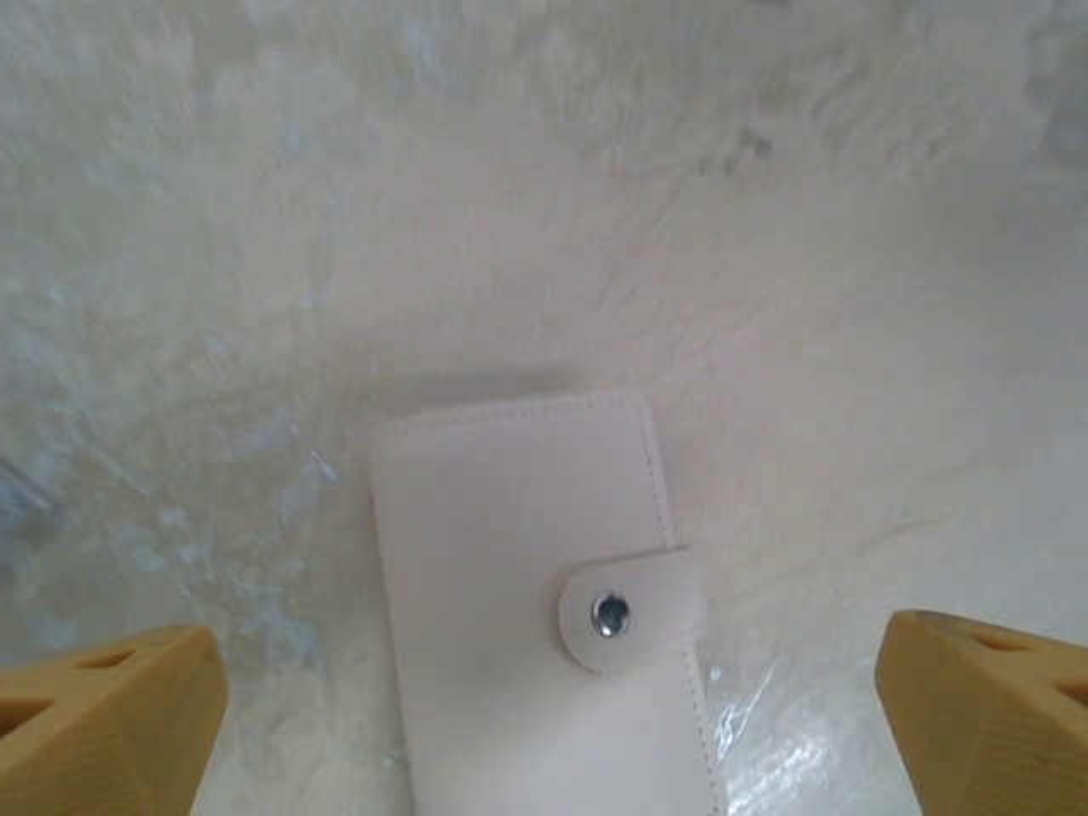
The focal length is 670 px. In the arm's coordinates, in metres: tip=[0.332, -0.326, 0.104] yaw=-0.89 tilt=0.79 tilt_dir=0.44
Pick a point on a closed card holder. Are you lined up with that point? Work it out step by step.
Closed card holder: at (529, 580)
Spot straight below the gripper: (477, 632)
Offset right in the picture ≈ 0.012 m
Offset up in the picture ≈ 0.011 m
Picture right, in the arm's axes = (cos(yaw), sin(yaw)) = (cos(-0.89), sin(-0.89)) = (0.629, -0.777)
Picture up, in the arm's axes = (-sin(yaw), cos(yaw)) = (0.777, 0.629)
Move = offset right × picture right + offset up × picture up = 0.012 × (0.629, -0.777) + 0.011 × (0.777, 0.629) = (0.016, -0.002) m
New position = tip + move = (0.332, -0.326) + (0.016, -0.002) = (0.348, -0.328) m
Length of the move = √(0.016² + (-0.002)²) = 0.016 m
Lined up (within 0.02 m)? 0.016 < 0.02, so yes
